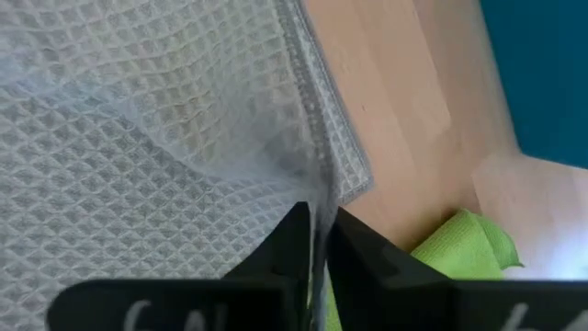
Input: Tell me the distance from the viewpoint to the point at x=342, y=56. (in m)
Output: Roughly 0.176 m.
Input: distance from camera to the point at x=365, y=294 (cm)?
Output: It's about 6.0 cm away.
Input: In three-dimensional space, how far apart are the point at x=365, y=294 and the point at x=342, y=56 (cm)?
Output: Just about 14.8 cm.
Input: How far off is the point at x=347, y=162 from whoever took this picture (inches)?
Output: The point at x=347, y=162 sits about 7.3 in away.
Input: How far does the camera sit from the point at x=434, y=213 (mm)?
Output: Maybe 232 mm.
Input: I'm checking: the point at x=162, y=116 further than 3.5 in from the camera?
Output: Yes.
